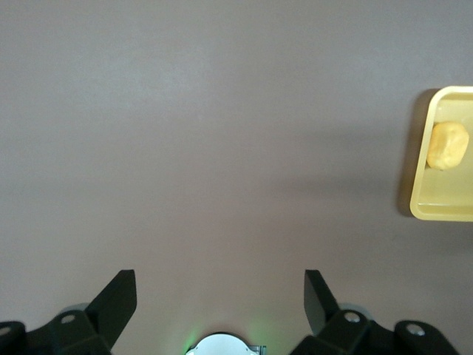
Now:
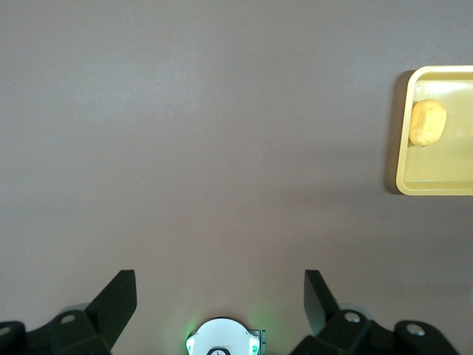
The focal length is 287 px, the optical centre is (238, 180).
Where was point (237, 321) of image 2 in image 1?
[237, 336]
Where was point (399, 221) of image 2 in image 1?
[410, 244]
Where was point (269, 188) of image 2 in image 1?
[276, 206]
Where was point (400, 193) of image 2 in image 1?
[412, 216]
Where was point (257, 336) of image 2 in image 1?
[257, 352]
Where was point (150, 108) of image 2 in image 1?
[154, 118]
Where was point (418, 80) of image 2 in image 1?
[441, 100]
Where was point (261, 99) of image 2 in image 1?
[272, 113]
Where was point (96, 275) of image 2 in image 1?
[95, 285]
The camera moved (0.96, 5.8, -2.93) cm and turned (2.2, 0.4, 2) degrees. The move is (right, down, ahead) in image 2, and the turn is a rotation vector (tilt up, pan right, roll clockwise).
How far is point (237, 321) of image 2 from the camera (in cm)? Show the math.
Same point in image 1: (237, 336)
Lens distortion: small
Corrected for the turn = (237, 336) rotated by (-2.2, -0.4, -2) degrees = (241, 351)
Shift in y = 351 - 321 = 30 px
Pixels from centre = 351 - 180 = 171 px
Depth = (focal length * move down - pixels from centre * move ahead) / shift = (287 * 5.8 - 171 * (-2.93)) / 30 = (1664.6 - (-501.03)) / 30 = 2165.63 / 30 = 72.2 cm
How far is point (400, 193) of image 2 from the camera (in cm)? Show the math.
Same point in image 1: (412, 216)
Lens distortion: small
Corrected for the turn = (412, 216) rotated by (-2.2, -0.4, -2) degrees = (412, 221)
Shift in y = 221 - 193 = 28 px
Pixels from centre = 221 - 180 = 41 px
Depth = (focal length * move down - pixels from centre * move ahead) / shift = (287 * 5.8 - 41 * (-2.93)) / 28 = (1664.6 - (-120.13)) / 28 = 1784.73 / 28 = 63.7 cm
